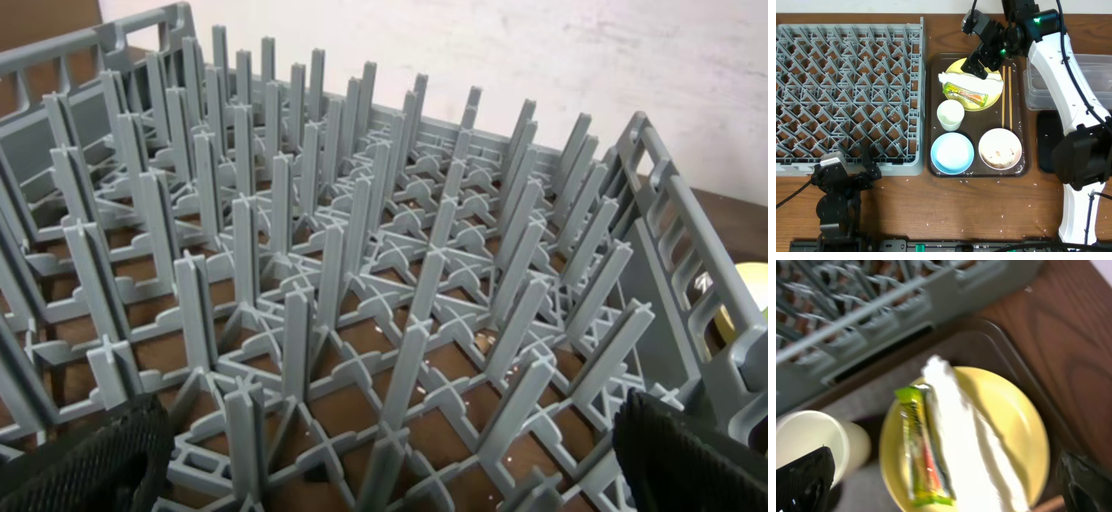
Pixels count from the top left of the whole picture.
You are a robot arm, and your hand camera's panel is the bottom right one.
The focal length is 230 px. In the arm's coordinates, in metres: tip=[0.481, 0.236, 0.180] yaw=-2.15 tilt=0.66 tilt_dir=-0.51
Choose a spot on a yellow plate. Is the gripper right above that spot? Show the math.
Yellow plate: pixel (1015, 421)
Spot straight below the gripper: (950, 449)
Offset right in the picture ≈ 0.076 m
Offset up in the picture ≈ 0.032 m
Picture right, in the arm's axes = (cos(yaw), sin(yaw)) = (cos(-2.15), sin(-2.15)) = (-0.547, -0.837)
Picture up, in the arm's axes = (-sin(yaw), cos(yaw)) = (0.837, -0.547)
Move = offset right × picture right + offset up × picture up = 0.076 × (-0.547, -0.837) + 0.032 × (0.837, -0.547) = (-0.015, -0.081) m
Goal = tip + move = (0.481, 0.236) + (-0.015, -0.081) = (0.466, 0.155) m
Length of the move = √((-0.015)² + (-0.081)²) = 0.082 m
Lined up (within 0.02 m)? 0.082 ≥ 0.02, so no
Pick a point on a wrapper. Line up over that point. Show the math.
Wrapper: pixel (923, 446)
Spot straight below the gripper: (950, 449)
Offset right in the picture ≈ -0.031 m
Offset up in the picture ≈ 0.002 m
Picture right, in the arm's axes = (cos(yaw), sin(yaw)) = (cos(-2.15), sin(-2.15)) = (-0.547, -0.837)
Picture up, in the arm's axes = (-sin(yaw), cos(yaw)) = (0.837, -0.547)
Move = offset right × picture right + offset up × picture up = -0.031 × (-0.547, -0.837) + 0.002 × (0.837, -0.547) = (0.019, 0.025) m
Goal = tip + move = (0.481, 0.236) + (0.019, 0.025) = (0.500, 0.261) m
Length of the move = √(0.019² + 0.025²) = 0.031 m
Lined up before the move (within 0.02 m)? 0.031 ≥ 0.02, so no
